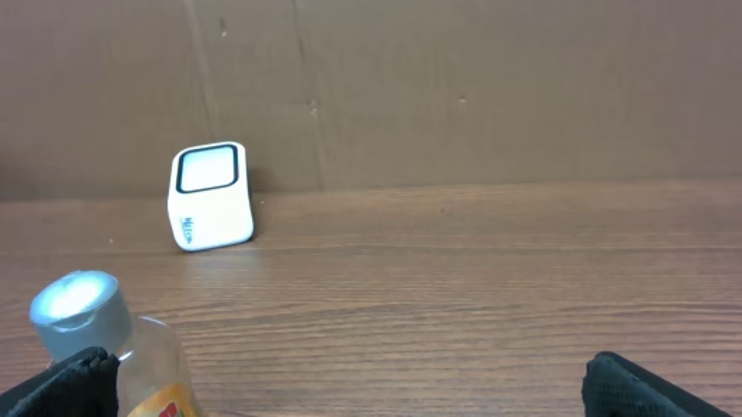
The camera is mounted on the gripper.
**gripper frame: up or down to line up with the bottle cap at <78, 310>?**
down

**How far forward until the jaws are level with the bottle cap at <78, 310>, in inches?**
2.9 inches

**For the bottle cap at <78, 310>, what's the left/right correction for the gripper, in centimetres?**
11.2 centimetres left

